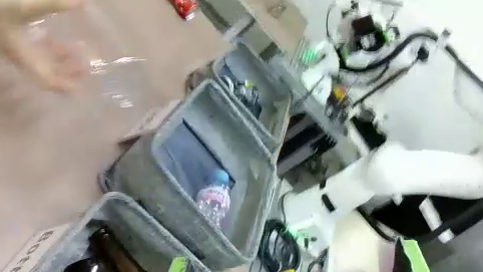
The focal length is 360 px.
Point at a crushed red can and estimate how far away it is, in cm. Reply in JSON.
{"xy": [185, 5], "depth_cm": 90.6}
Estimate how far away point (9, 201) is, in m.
0.366
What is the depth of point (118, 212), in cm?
40.8
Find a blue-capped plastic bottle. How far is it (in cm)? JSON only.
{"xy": [212, 200], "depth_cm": 56.3}
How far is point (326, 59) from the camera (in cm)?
211.9
